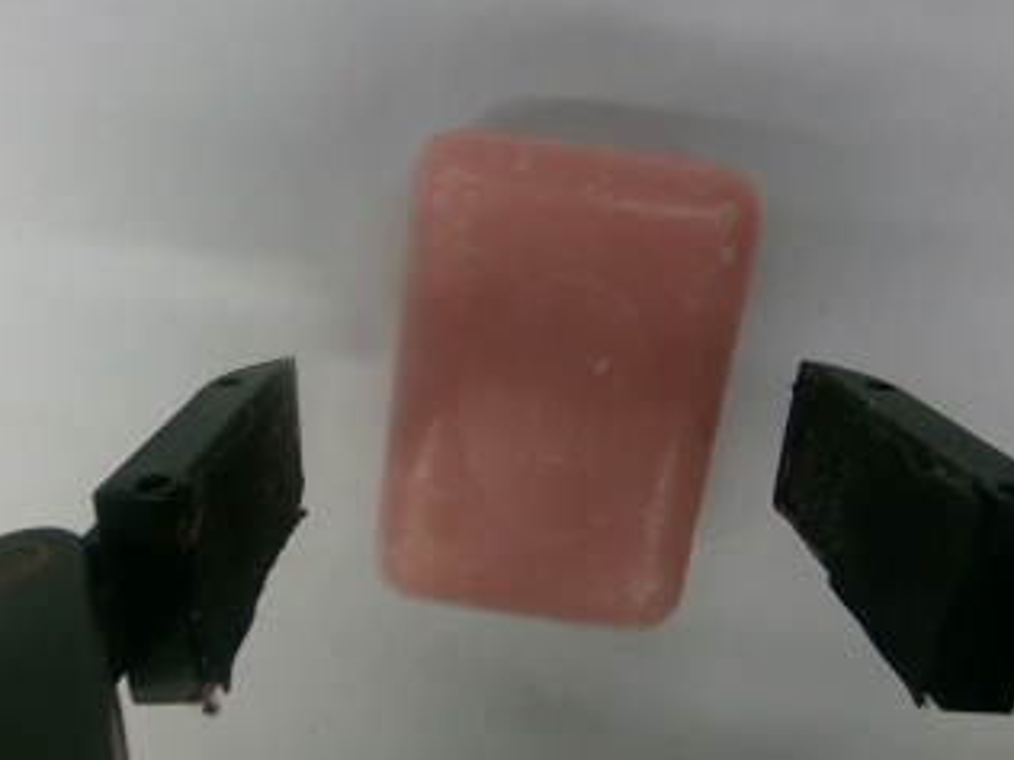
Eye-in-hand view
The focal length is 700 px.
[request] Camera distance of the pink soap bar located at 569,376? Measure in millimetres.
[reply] 105
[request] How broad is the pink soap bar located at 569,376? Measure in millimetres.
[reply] 50
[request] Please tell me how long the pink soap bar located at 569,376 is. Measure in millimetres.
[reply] 75
